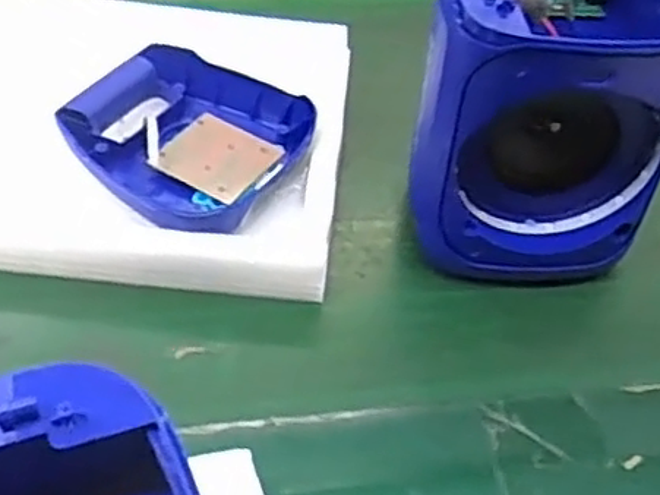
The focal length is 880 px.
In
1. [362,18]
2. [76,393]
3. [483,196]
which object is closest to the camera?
[76,393]

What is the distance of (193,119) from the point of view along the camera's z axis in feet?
2.388

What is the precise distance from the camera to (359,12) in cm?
88.6

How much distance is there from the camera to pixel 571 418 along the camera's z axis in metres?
0.589

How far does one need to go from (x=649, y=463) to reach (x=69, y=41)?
59.3 cm

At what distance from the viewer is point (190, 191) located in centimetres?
67.9

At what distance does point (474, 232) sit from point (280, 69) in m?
0.238

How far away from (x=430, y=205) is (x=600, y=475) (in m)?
0.214

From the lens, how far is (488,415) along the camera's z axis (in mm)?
605

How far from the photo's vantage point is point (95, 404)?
0.313m

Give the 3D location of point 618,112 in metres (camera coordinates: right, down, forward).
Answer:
(0.206, -0.097, 0.622)

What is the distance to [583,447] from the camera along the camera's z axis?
583 mm

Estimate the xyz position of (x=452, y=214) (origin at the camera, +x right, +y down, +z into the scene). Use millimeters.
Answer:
(89, -24, 635)

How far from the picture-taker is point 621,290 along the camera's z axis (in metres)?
0.689

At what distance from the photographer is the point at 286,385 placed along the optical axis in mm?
607

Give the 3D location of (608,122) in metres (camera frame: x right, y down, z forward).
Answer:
(0.200, -0.090, 0.627)

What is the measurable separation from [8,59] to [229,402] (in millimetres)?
380

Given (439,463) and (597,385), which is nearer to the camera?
(439,463)

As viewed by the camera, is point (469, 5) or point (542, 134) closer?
point (469, 5)

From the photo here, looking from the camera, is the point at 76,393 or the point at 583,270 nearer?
the point at 76,393

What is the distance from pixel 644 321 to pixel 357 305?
216 millimetres

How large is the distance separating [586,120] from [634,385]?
0.194 metres

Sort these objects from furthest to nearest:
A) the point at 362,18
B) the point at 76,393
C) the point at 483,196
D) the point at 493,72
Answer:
1. the point at 362,18
2. the point at 483,196
3. the point at 493,72
4. the point at 76,393
